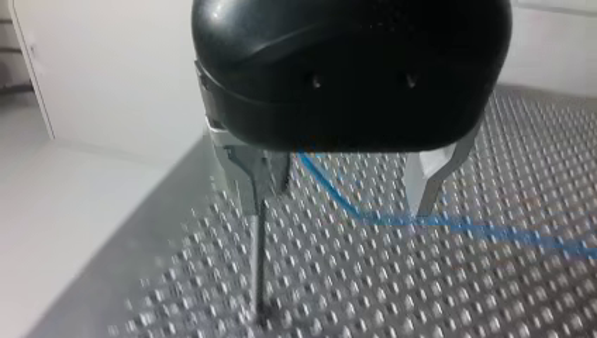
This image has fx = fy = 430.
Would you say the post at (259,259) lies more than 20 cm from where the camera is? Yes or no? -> Yes.
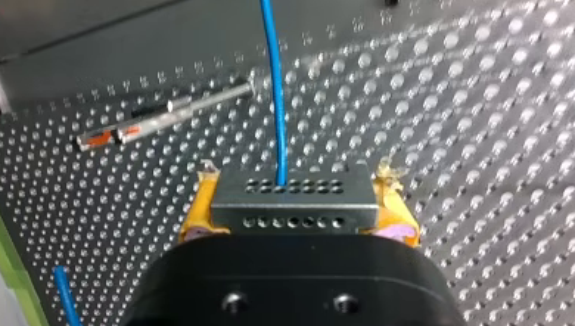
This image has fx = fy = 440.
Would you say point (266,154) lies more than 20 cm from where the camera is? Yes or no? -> Yes.
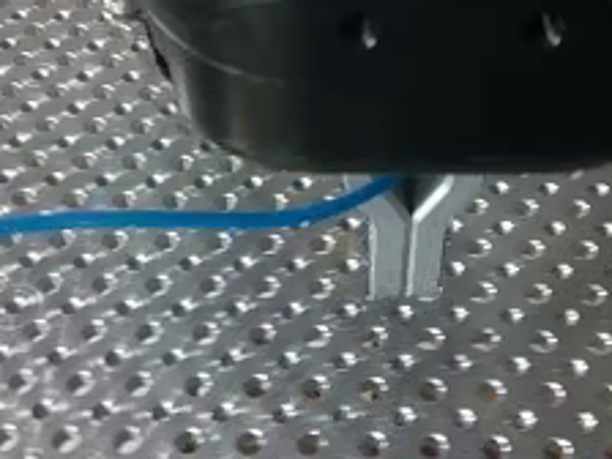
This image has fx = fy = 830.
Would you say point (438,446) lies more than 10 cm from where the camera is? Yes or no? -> Yes.
